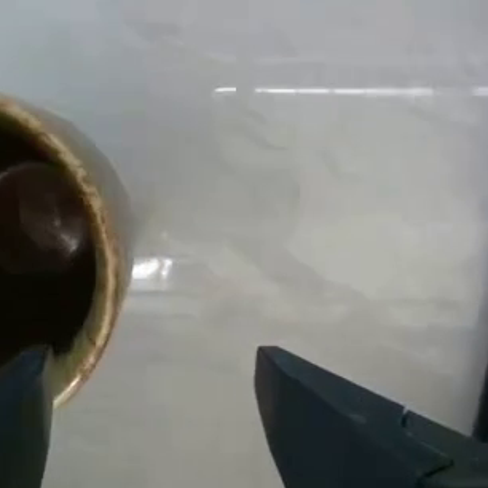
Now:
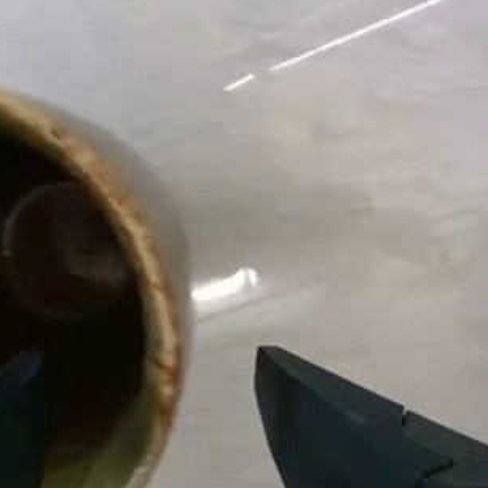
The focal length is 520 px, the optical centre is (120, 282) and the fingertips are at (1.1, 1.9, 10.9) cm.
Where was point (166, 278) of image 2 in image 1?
[118, 269]
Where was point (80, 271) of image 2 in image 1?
[36, 237]
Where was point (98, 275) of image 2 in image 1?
[50, 243]
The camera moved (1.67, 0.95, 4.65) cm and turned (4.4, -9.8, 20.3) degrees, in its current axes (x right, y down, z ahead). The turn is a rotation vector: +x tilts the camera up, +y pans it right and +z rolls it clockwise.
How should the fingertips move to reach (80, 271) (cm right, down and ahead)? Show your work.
In image 1: (36, 237)
Lens distortion: small
With the camera's turn undone = (36, 237) rotated by (-4.4, 9.8, -20.3) degrees = (121, 293)
Disparity in x = 121 - 80 = 41 px
Pixels from centre = 121 - 120 = 1 px
Depth = (focal length * move right - pixels from centre * move ahead) / disparity = (520 * 1.67 - 1 * 4.65) / 41 = (868.4 - 4.65) / 41 = 863.75 / 41 = 21.1 cm
Right of the camera = (x - centre x) * depth / focal length = (80 - 120) * 21.1 / 520 = -1.6 cm
Down from the camera = (y - centre y) * depth / focal length = (271 - 282) * 21.1 / 520 = -0.4 cm
Offset = (right, down, depth) - fingertips = (-1.6, -0.4, 21.1) - (1.1, 1.9, 10.9) = (-2.7, -2.3, 10.2) cm
Between the fingers? no
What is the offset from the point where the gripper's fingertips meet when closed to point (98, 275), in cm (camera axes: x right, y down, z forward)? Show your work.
In image 1: (50, 243)
Lens distortion: small
With the camera's turn undone = (50, 243) rotated by (-4.4, 9.8, -20.3) degrees = (136, 293)
Disparity in x = 136 - 98 = 38 px
Pixels from centre = 136 - 120 = 16 px
Depth = (focal length * move right - pixels from centre * move ahead) / disparity = (520 * 1.67 - 16 * 4.65) / 38 = (868.4 - 74.4) / 38 = 794 / 38 = 20.9 cm
Right of the camera = (x - centre x) * depth / focal length = (98 - 120) * 20.9 / 520 = -0.9 cm
Down from the camera = (y - centre y) * depth / focal length = (275 - 282) * 20.9 / 520 = -0.3 cm
Offset = (right, down, depth) - fingertips = (-0.9, -0.3, 20.9) - (1.1, 1.9, 10.9) = (-2.0, -2.2, 10.0) cm
Between the fingers? no
